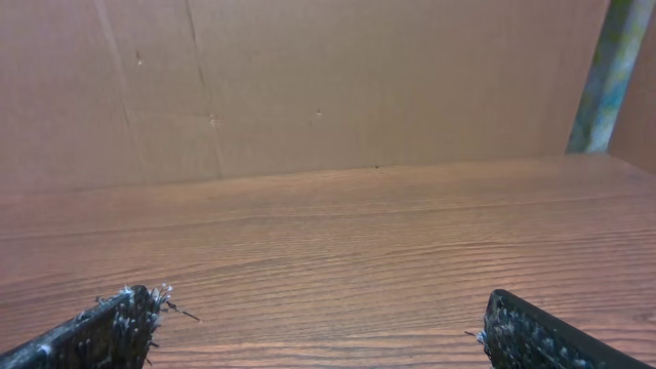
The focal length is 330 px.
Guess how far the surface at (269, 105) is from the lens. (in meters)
0.589 m

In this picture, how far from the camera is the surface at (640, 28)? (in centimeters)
54.4 cm

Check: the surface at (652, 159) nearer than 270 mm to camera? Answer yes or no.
no

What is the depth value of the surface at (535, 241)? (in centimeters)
40.2 cm

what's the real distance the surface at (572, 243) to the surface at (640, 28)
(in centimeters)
42.3 cm

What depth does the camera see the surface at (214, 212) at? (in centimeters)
52.2 cm

